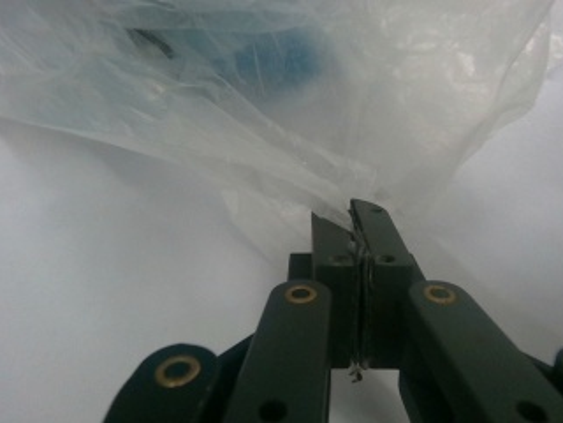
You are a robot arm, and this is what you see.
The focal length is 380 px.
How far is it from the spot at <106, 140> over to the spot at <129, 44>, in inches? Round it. 2 in.
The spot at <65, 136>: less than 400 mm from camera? Yes.
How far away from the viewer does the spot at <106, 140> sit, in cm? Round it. 14 cm.
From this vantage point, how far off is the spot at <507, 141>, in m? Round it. 0.13 m.
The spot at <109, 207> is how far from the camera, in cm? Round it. 14 cm.
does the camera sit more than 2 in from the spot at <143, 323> Yes.
